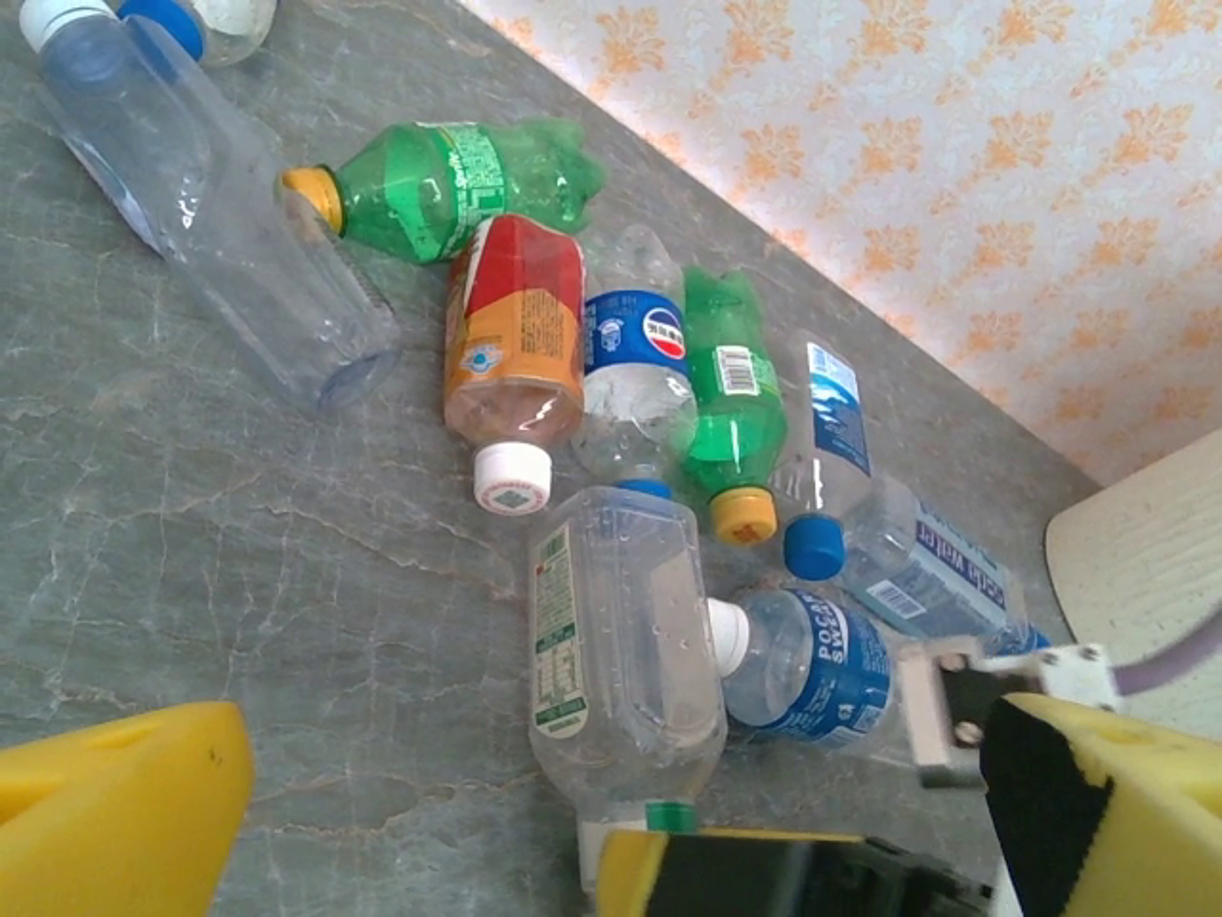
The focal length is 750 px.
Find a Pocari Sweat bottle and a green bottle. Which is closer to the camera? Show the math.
Pocari Sweat bottle: at (821, 478), depth ≈ 39.2 cm
Green bottle: at (413, 195), depth ≈ 32.9 cm
Compare the depths: 32.9 < 39.2
Closer: green bottle
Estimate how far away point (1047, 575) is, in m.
0.599
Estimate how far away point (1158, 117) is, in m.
0.556
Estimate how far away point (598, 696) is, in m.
0.248
